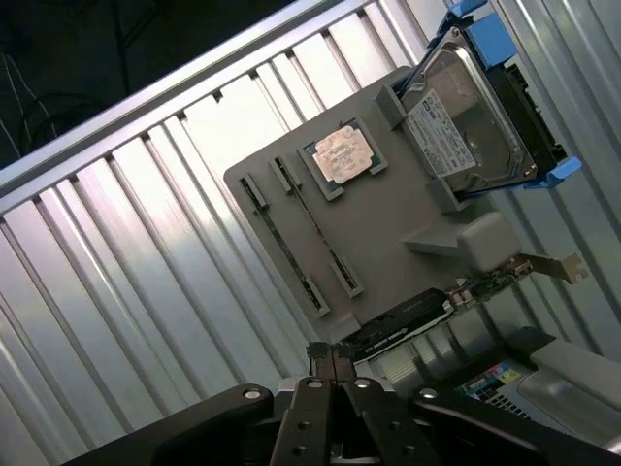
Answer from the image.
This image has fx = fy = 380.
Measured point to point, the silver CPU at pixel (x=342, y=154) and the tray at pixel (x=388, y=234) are 8.6 cm apart.
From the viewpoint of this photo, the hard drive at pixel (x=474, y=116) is 23.7 cm away.
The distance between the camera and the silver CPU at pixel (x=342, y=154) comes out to 34.6 cm.
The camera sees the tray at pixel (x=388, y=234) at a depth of 36.1 cm.
